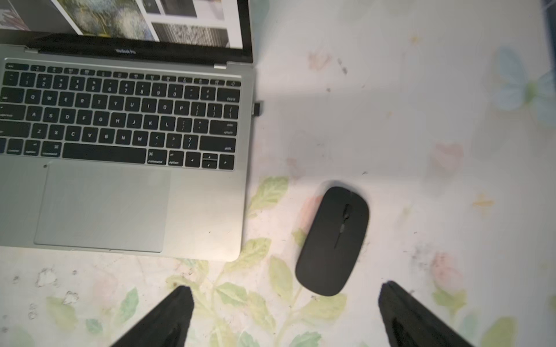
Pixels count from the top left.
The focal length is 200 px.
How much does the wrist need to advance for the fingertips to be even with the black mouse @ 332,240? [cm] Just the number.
10.0

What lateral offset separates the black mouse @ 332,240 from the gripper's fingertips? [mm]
55 right

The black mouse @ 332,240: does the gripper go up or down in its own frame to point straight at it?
down

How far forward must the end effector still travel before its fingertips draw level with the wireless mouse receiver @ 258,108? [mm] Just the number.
186

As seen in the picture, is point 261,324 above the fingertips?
no

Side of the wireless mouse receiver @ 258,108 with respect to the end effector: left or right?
left

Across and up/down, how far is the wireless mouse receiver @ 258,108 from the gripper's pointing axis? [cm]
2.9 left, then 5.3 up

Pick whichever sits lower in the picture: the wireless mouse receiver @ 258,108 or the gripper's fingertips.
the gripper's fingertips

